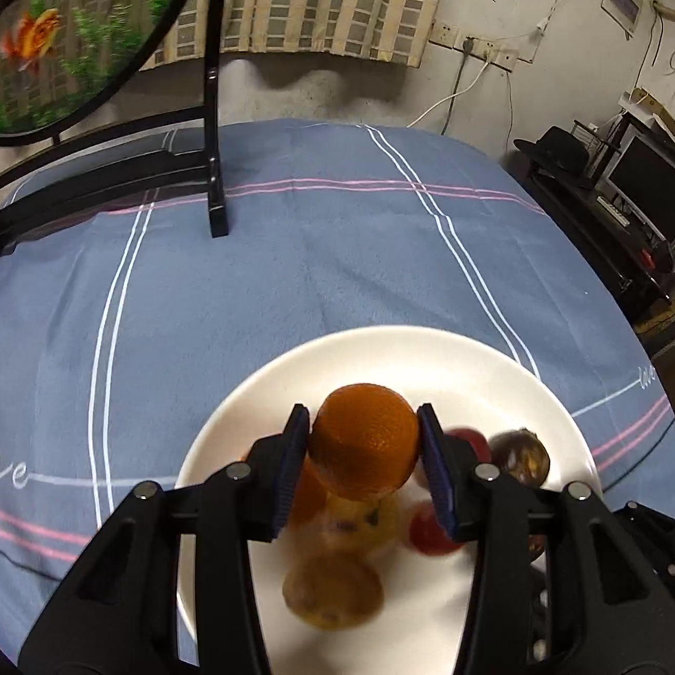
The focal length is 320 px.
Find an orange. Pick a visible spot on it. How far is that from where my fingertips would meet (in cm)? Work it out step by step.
Where the fingertips would meet: pixel (360, 413), depth ~ 13.1 cm
Orange: pixel (362, 448), depth ~ 10.2 cm
Forward = object depth - fingertip depth = 10.2 - 13.1 = -2.9 cm
Right of the fingertips ~ 0.1 cm
Down from the fingertips ~ 0.5 cm
Distance = sqrt(forward**2 + right**2 + down**2) = sqrt((-2.9)**2 + 0.1**2 + 0.5**2) = 2.9 cm
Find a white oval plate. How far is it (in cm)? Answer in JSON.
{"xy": [472, 385], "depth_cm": 20.0}
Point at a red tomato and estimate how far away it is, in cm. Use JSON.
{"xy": [426, 535], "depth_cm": 13.3}
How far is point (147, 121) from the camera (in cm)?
20.0
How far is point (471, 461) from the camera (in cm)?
8.5
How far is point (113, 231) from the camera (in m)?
0.242
